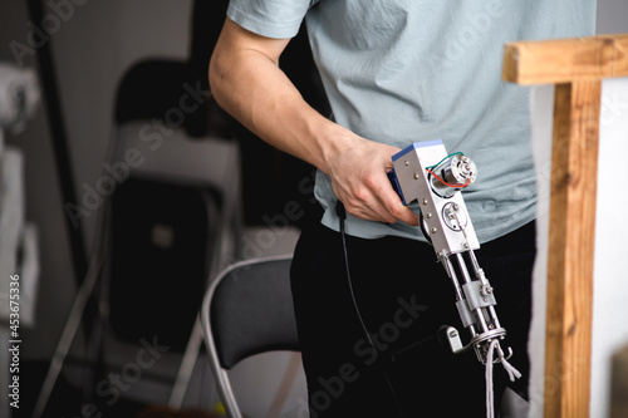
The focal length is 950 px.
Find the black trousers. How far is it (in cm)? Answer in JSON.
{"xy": [400, 325], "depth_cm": 159.9}
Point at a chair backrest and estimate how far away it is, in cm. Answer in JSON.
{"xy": [248, 318], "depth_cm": 230.3}
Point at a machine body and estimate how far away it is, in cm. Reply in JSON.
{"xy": [452, 239], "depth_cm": 136.3}
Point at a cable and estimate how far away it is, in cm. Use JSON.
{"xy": [356, 306], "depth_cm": 159.1}
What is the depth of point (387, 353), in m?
1.605
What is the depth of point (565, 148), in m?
1.162
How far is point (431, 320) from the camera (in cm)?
158.9
